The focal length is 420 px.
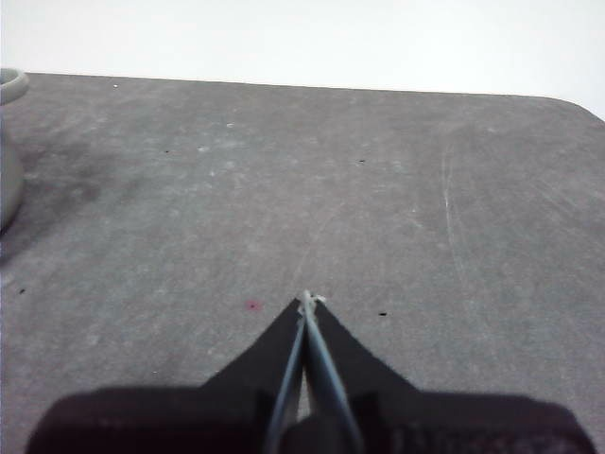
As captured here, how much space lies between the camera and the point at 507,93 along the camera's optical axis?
0.71m

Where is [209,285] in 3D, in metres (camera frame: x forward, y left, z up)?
(0.309, 0.073, -0.043)

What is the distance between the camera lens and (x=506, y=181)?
46.4 centimetres

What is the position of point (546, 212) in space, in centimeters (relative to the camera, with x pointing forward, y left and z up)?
(41.2, -22.8, 1.3)

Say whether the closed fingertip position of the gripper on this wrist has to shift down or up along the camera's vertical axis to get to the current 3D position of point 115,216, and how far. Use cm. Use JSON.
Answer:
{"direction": "up", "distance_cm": 3.8}

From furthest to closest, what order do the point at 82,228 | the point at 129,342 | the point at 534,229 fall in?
the point at 534,229 → the point at 82,228 → the point at 129,342

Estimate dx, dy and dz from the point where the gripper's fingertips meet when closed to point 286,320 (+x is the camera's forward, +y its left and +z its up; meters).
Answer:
(-0.013, 0.007, 0.005)

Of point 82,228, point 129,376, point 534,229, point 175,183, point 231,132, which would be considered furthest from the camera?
point 231,132

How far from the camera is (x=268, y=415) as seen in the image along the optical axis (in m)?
0.07

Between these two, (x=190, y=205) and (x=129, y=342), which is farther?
(x=190, y=205)

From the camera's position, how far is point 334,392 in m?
0.09

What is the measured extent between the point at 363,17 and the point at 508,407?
0.69 meters

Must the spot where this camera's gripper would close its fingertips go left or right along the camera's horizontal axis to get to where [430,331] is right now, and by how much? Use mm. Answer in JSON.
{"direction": "right", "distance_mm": 79}

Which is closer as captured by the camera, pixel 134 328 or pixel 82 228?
pixel 134 328

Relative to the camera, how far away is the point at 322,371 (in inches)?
3.77

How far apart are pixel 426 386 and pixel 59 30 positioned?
2.486 feet

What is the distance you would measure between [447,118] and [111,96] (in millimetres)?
500

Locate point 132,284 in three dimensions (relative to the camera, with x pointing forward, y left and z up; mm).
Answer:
(307, 127, -42)

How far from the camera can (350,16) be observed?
65.4 centimetres

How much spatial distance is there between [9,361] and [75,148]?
30.3cm

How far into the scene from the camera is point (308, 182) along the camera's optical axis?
44.5 centimetres

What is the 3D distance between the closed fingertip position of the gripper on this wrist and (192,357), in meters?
0.16

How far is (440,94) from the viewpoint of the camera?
71.8 centimetres

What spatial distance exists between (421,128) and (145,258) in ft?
1.35

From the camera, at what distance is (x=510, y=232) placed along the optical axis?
0.38 m

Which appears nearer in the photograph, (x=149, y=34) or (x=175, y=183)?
(x=175, y=183)

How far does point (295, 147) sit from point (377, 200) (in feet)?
0.48
